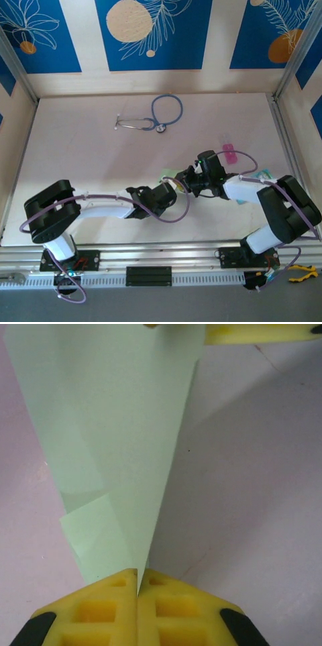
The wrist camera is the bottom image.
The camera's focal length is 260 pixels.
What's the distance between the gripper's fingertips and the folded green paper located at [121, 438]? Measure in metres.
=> 0.06 metres.
